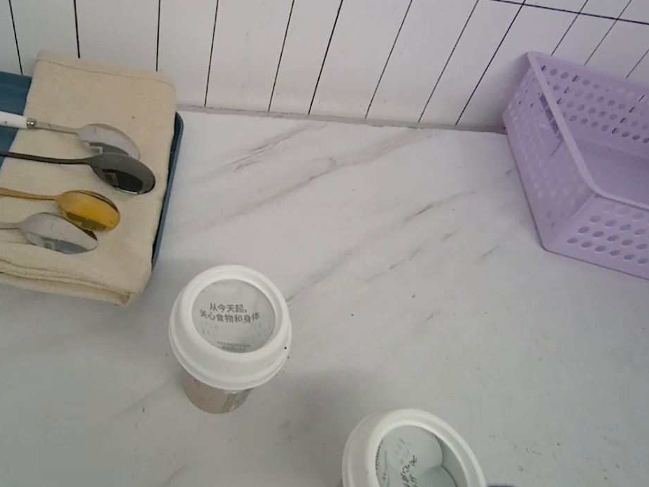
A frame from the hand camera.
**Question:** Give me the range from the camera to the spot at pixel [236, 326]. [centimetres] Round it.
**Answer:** I'd estimate 27 cm.

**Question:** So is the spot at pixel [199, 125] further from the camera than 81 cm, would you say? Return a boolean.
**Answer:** false

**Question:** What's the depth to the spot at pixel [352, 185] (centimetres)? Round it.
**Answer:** I'd say 49 cm.

